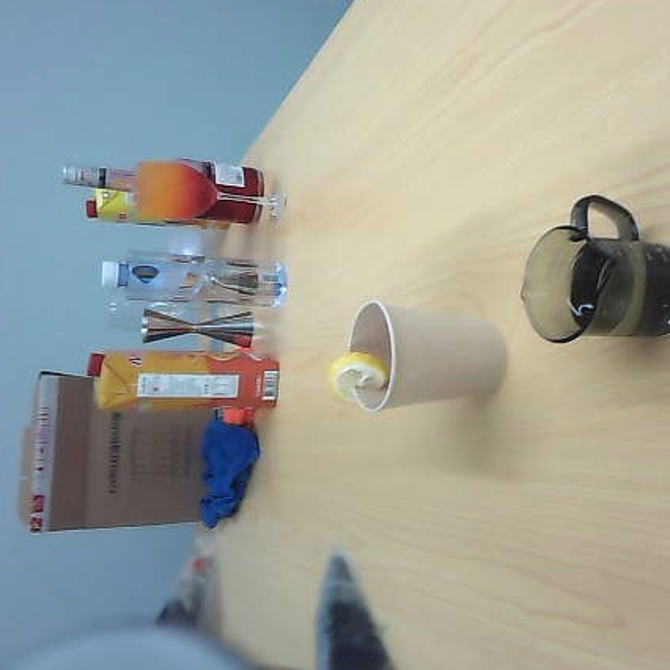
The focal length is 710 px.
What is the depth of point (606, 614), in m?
0.402
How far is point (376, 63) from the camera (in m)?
0.737
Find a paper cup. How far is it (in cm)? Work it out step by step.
Location: (441, 356)
Opposite edges: (376, 355), (502, 338)
Size in the image = √((502 - 376)² + (355 - 338)²) = 127 px
True size ≈ 9.0 cm
Depth = focal length · true size / size in the image = 710 · 9.0 / 127 = 50.3 cm
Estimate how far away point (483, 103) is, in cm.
54.6
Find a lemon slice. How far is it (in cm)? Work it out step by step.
Location: (353, 371)
Opposite edges: (332, 385), (382, 362)
Size in the image = √((382 - 332)² + (385 - 362)²) = 55 px
True size ≈ 4.0 cm
Depth = focal length · true size / size in the image = 710 · 4.0 / 55 = 51.6 cm
